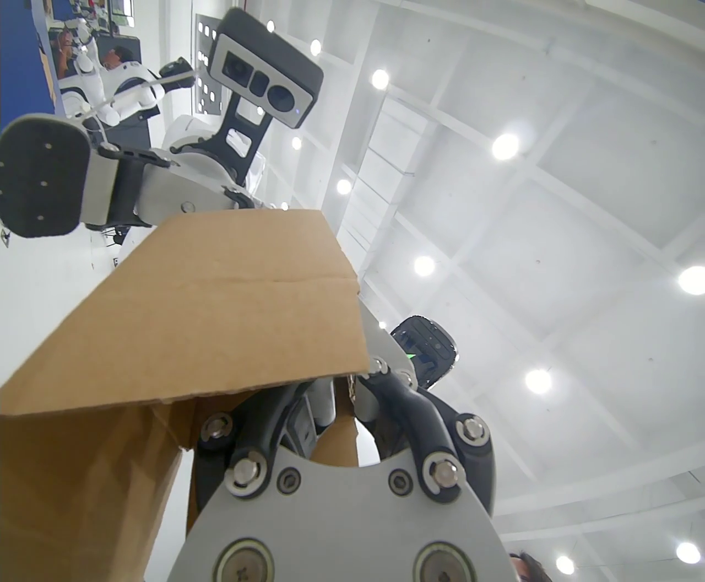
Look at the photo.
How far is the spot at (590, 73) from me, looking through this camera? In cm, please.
Roughly 458.1 centimetres
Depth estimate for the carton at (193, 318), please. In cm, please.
Roughly 7.3 centimetres
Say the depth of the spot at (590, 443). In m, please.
Roughly 6.253 metres
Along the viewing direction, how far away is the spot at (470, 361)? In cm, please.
Roughly 817.5 centimetres
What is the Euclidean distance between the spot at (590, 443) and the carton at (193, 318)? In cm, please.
Roughly 963.7 centimetres
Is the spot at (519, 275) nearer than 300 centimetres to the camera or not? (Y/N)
N
